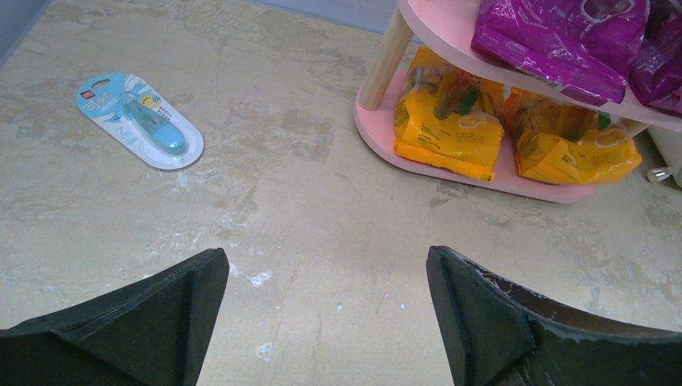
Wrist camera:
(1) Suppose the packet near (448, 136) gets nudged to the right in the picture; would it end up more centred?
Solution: no
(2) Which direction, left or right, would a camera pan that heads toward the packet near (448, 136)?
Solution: right
